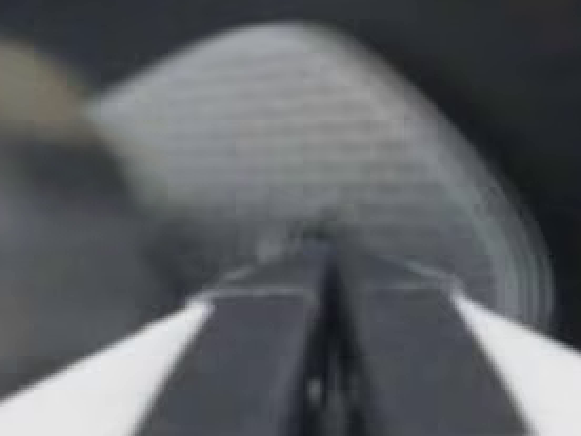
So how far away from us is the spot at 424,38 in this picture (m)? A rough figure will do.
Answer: 0.44 m
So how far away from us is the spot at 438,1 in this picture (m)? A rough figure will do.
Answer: 0.44 m
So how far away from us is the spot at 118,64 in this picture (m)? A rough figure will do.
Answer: 0.49 m
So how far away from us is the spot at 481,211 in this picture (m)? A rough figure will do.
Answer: 0.41 m
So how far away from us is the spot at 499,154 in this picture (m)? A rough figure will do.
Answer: 0.43 m
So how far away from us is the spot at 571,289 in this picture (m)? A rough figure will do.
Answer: 0.42 m
